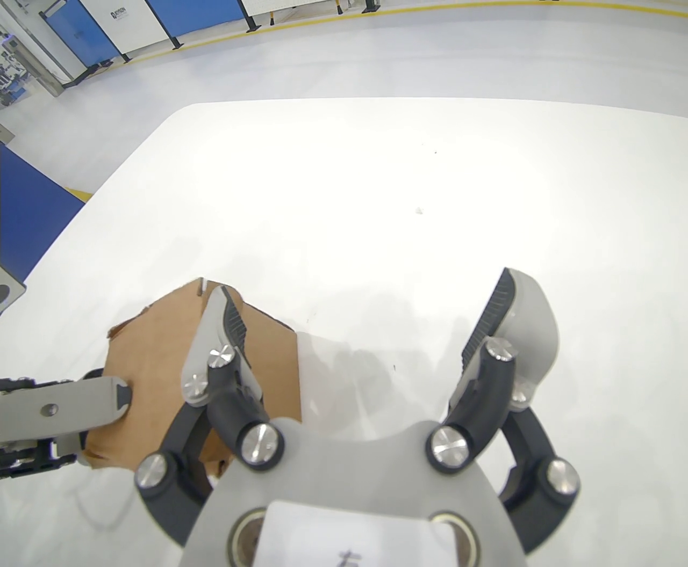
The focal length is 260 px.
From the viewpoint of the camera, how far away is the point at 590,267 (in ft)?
0.62

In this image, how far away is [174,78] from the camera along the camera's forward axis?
8.951 ft

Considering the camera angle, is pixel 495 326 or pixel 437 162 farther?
pixel 437 162

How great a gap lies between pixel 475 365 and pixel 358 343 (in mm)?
125

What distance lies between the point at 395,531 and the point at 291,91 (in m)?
2.40

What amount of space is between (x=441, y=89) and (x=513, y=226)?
5.572ft

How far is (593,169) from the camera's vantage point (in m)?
0.23

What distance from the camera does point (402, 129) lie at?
1.004 ft

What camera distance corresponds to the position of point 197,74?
8.488ft

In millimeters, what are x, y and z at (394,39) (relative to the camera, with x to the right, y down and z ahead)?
(288, -1846, 1948)

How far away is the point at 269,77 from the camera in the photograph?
6.942ft

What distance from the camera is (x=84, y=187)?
193.7cm

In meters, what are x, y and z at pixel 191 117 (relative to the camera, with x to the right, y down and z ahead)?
(-0.305, -0.286, 0.444)

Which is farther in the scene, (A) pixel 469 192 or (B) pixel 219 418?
(A) pixel 469 192

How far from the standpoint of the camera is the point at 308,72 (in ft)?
6.53

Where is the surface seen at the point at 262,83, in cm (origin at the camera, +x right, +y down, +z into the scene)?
(-80.6, -161.0, 208.4)

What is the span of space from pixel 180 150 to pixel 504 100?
1.532 feet

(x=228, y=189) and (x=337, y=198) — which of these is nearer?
(x=337, y=198)

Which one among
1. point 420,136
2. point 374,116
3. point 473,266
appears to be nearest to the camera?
point 473,266

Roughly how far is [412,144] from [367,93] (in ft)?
5.61

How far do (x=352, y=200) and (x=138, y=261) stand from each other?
0.878 ft

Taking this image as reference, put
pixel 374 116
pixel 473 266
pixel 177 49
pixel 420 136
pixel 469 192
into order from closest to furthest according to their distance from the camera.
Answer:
pixel 473 266 < pixel 469 192 < pixel 420 136 < pixel 374 116 < pixel 177 49

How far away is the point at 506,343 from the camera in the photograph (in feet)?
0.25
